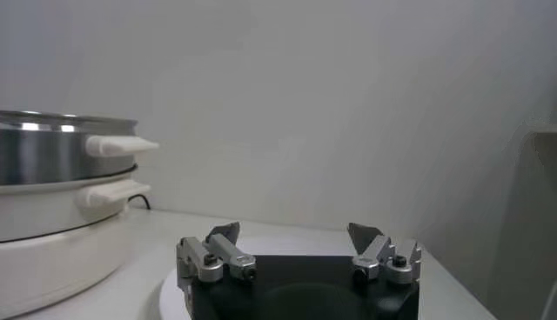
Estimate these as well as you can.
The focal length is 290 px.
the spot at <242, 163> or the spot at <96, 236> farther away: the spot at <242, 163>
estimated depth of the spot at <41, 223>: 30cm
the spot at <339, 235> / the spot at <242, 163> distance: 28cm
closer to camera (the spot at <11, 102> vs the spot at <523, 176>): the spot at <523, 176>
